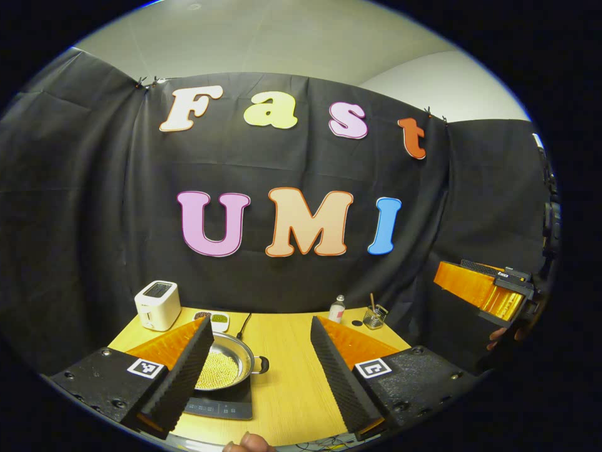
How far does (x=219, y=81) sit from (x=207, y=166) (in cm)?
54.2

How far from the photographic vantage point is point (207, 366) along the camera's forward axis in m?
0.386

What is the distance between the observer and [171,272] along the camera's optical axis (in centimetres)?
71.9

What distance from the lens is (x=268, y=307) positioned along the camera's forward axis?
0.823 meters

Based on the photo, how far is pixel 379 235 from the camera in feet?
2.814

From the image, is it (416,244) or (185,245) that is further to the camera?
(416,244)

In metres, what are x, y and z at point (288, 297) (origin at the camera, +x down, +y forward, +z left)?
(0.355, 0.832, 0.047)

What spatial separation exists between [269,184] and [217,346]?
67.1cm

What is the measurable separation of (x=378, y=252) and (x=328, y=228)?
288 millimetres

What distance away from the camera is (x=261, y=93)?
71.5 cm

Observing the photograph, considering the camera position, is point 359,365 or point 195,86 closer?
point 359,365

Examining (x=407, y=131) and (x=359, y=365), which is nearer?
(x=359, y=365)

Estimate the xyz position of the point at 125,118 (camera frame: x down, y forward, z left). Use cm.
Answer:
(-61.5, 54.4, 79.9)

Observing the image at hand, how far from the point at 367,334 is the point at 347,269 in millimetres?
349

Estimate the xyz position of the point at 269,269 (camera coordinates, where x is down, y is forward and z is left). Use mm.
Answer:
(200, 797, 124)

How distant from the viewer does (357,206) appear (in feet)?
2.672

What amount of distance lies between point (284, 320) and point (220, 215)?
57.7 centimetres

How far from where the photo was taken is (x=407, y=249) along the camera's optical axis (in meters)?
0.901

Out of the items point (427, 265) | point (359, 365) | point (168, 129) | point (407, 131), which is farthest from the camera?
point (427, 265)

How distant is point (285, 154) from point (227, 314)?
80.3 centimetres

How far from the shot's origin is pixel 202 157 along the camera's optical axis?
0.697 meters

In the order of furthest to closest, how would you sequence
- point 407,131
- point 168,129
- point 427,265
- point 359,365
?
point 427,265
point 407,131
point 168,129
point 359,365

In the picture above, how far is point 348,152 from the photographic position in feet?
2.605
